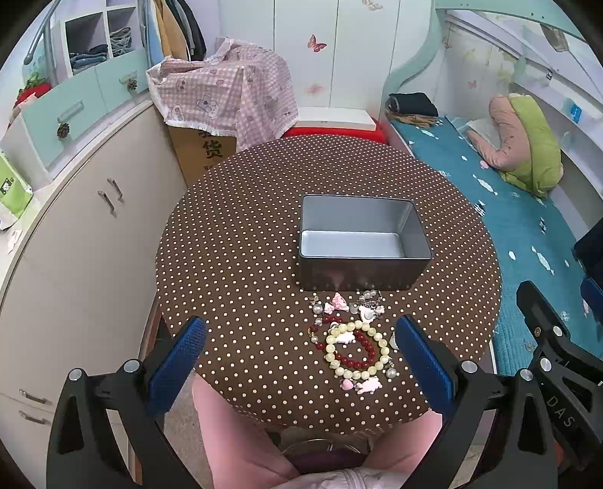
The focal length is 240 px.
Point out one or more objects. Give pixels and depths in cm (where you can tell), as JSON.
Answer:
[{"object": "round bench", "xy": [240, 225], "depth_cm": 35.0}, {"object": "open grey metal tin", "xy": [362, 244], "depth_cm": 32.2}, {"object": "pale yellow bead bracelet", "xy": [357, 349]}]

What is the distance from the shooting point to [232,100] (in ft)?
2.657

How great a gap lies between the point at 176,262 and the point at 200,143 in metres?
0.940

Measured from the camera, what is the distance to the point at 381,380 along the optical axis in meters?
0.211

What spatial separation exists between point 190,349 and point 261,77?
116.0 centimetres

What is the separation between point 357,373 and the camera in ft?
0.693

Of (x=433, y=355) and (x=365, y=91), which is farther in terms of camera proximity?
(x=365, y=91)

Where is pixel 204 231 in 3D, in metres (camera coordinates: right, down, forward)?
(-0.150, -0.021, 0.343)

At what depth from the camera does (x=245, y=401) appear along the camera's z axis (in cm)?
19.8

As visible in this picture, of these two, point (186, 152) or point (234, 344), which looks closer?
point (234, 344)

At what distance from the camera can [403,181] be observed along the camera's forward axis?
42.1 centimetres

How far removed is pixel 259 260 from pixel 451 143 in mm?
1502

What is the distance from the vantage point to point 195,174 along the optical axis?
1.166 m

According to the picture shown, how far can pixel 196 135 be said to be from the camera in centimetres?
97.4

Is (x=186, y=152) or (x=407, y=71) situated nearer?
(x=186, y=152)

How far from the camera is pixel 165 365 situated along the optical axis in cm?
6.8

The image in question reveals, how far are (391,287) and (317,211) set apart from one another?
13.5 centimetres

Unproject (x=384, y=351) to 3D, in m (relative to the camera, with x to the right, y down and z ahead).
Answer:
(0.090, 0.116, 0.227)
